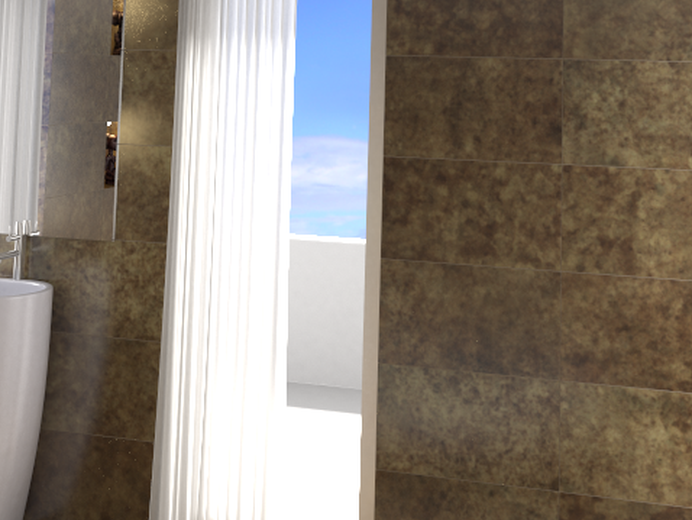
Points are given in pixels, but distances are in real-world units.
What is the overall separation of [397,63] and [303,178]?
15.1 metres

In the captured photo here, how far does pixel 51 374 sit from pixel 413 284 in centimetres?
147

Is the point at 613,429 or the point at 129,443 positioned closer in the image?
the point at 613,429

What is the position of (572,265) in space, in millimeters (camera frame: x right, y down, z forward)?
(764, 15, 4347)

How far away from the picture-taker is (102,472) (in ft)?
16.4

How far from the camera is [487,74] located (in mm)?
4349

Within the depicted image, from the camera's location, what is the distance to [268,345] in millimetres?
4674

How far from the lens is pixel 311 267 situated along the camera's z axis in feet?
24.3

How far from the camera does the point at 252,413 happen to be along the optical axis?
187 inches

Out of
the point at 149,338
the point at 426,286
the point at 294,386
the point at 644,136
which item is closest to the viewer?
the point at 644,136

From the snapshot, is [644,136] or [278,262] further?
[278,262]

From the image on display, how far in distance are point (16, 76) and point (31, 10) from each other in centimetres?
26

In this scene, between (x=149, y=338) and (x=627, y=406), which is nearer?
(x=627, y=406)

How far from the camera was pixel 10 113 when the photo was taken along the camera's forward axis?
195 inches

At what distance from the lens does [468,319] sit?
4.48 metres

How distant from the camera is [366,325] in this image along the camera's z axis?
4.71m

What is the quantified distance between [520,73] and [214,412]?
1.64 metres

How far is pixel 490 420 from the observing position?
451cm

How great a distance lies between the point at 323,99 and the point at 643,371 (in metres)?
15.4

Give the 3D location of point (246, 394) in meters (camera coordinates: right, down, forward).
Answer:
(-0.35, 0.46, 4.73)

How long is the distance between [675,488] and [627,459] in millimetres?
169

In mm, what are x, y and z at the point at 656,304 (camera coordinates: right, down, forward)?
(1024, 140, 4279)

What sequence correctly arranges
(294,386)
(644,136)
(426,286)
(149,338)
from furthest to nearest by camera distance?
(294,386) > (149,338) > (426,286) > (644,136)
